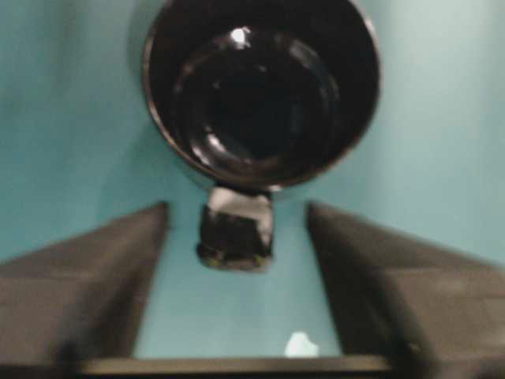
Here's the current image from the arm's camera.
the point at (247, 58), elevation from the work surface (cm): 1.8
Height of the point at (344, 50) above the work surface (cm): 4.7
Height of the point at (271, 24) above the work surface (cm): 3.4
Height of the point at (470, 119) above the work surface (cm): 0.0
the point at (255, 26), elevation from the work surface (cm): 3.1
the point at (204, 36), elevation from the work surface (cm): 3.2
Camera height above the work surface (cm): 20.7
